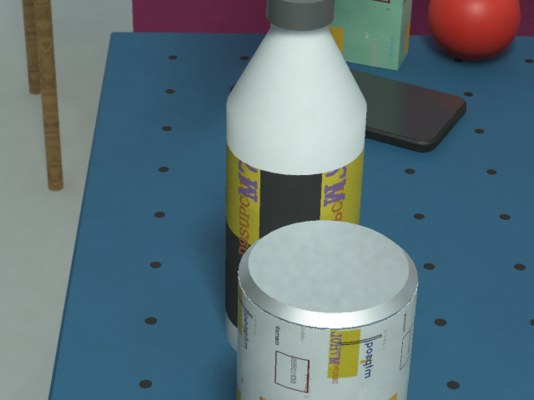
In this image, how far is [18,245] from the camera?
2399 millimetres

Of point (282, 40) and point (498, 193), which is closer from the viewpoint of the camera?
point (282, 40)

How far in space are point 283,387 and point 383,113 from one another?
357mm

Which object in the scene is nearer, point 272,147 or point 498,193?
point 272,147

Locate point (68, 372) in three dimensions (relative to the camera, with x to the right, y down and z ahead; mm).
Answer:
(-97, 85, 678)

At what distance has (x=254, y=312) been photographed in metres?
0.556

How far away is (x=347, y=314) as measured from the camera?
0.542 metres

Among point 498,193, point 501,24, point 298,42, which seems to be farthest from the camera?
point 501,24

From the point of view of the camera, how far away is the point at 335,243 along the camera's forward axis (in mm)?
583

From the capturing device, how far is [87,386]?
67.0 centimetres

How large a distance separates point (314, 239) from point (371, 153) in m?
0.284

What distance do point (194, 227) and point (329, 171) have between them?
0.178 meters

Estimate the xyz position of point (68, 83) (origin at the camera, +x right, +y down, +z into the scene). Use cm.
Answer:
(-41.6, -24.3, 290.1)

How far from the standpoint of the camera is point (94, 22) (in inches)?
124.14

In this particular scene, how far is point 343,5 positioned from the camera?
943 millimetres

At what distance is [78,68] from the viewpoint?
2.959m

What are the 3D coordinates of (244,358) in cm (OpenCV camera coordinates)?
(-1.0, 6.6, 57.7)

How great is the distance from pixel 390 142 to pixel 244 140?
0.848 ft

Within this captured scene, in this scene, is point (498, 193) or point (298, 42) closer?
point (298, 42)

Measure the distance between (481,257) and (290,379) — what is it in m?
0.240

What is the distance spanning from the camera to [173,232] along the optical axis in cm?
78.3

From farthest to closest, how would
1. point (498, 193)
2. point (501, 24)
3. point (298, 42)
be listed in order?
point (501, 24)
point (498, 193)
point (298, 42)

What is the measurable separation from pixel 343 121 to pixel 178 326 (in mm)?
157
